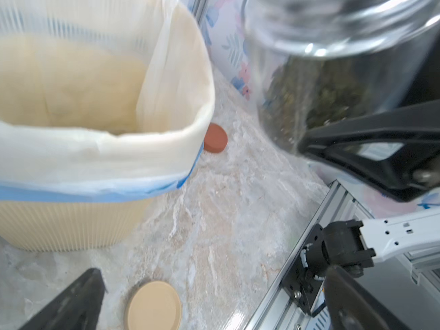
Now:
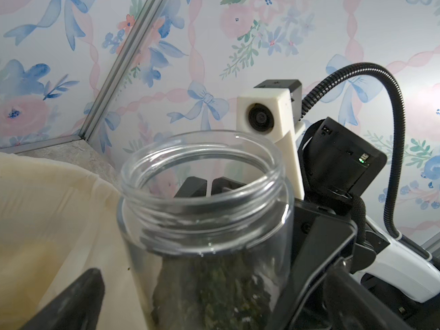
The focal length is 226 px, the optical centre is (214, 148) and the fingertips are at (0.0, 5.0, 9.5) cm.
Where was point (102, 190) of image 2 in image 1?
[169, 1]
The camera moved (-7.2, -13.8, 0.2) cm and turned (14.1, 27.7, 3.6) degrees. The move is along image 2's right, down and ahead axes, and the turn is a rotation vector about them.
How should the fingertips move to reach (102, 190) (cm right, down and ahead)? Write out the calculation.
In image 1: (169, 1)
Lens distortion: small, but non-square pixels can throw off triangulation
Depth by eye ≈ 25.6 cm
Right of the camera ≈ -12.6 cm
Down from the camera ≈ 4.4 cm
From the fingertips = (right, down, depth) - fingertips = (-12.6, 4.4, 25.6) - (0.0, 5.0, 9.5) = (-12.6, -0.6, 16.1) cm
Between the fingers? no
